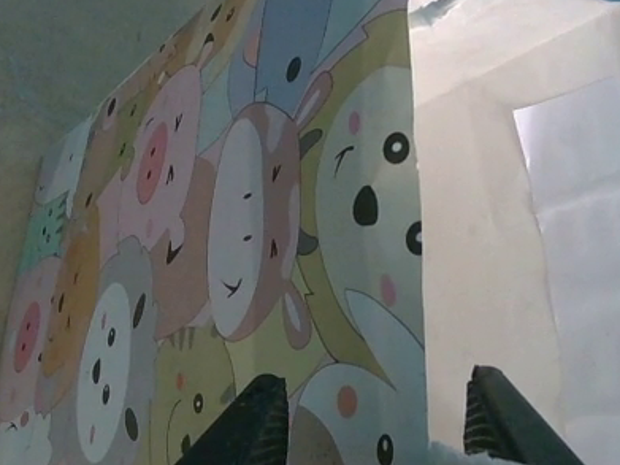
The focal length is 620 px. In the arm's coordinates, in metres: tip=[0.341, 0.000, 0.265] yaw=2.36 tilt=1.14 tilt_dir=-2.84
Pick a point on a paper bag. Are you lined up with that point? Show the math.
Paper bag: at (305, 200)
Spot straight below the gripper: (378, 401)
Offset right in the image ~ -0.001 m
Offset up in the image ~ 0.040 m
Image right, in the arm's axes = (cos(yaw), sin(yaw)) = (cos(2.36), sin(2.36)) = (-0.710, 0.704)
Image up, in the arm's axes = (-sin(yaw), cos(yaw)) = (-0.704, -0.710)
Move = offset right * image right + offset up * image up = -0.001 * (-0.710, 0.704) + 0.040 * (-0.704, -0.710) = (-0.027, -0.029) m
Target = tip + move = (0.341, 0.000) + (-0.027, -0.029) = (0.314, -0.029) m
Distance to move = sqrt((-0.027)**2 + (-0.029)**2) = 0.040 m
Lined up (within 0.02 m)? 0.040 >= 0.02, so no
